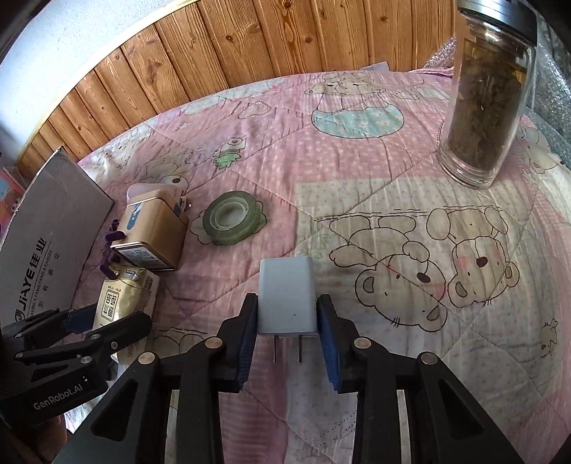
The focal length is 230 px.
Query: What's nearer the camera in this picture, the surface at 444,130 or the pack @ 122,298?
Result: The pack @ 122,298.
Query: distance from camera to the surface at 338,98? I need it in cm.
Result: Approx. 26.2 cm.
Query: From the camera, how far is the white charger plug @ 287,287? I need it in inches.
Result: Approx. 4.4 in.
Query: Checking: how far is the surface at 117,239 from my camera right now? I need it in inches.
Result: Approx. 5.4 in.
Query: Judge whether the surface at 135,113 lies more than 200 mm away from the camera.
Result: Yes.
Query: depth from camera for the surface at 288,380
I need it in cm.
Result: Approx. 10.9 cm.
